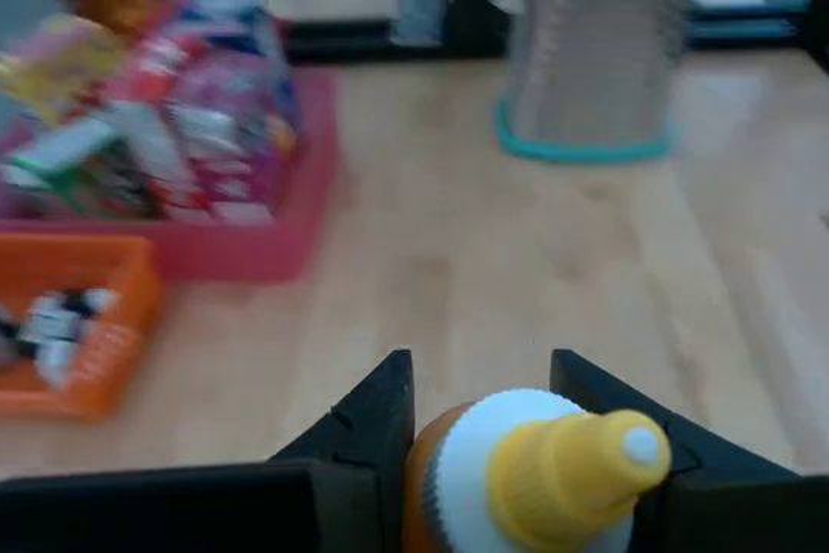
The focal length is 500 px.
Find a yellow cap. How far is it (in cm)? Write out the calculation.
Position in the image: (574, 466)
Edge pixels: (488, 497), (668, 465)
Size in pixels = √((668 − 488)² + (497 − 465)²) = 183 px
Real size ≈ 2.2 cm
Depth = focal length × real size / size in pixels = 500 × 2.2 / 183 = 6.0 cm
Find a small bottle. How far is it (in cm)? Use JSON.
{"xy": [530, 469], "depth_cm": 5.9}
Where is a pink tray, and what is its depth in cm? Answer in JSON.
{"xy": [206, 251], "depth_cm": 34.3}
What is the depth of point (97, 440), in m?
0.29
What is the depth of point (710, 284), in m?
0.34
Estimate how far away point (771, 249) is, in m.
0.36
